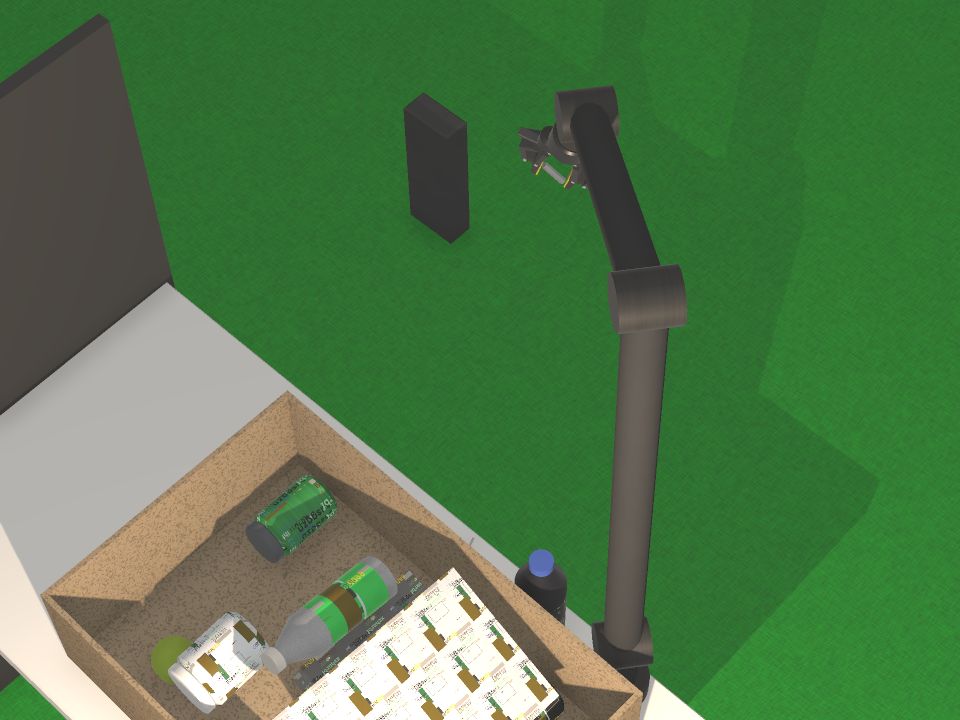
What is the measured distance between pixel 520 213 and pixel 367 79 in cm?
45.2

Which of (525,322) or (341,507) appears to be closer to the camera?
(341,507)

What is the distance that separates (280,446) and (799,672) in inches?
40.80

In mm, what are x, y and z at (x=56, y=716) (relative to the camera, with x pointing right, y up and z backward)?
(-672, -566, -3037)

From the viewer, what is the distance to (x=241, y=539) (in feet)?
8.20

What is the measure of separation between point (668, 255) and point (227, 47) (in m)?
1.00

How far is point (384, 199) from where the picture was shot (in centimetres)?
361.3

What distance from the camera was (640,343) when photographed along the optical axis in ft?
5.89

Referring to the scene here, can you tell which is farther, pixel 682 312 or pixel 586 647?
pixel 586 647

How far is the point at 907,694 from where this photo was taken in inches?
119.72

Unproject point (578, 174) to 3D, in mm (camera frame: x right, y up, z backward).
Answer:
(119, 225, -2317)

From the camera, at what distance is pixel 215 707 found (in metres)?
2.37

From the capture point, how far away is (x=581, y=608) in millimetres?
3132

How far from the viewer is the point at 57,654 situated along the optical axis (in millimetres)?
2414

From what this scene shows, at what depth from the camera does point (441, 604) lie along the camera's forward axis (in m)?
2.24

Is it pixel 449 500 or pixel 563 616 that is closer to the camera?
pixel 563 616

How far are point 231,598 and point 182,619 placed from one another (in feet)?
0.22
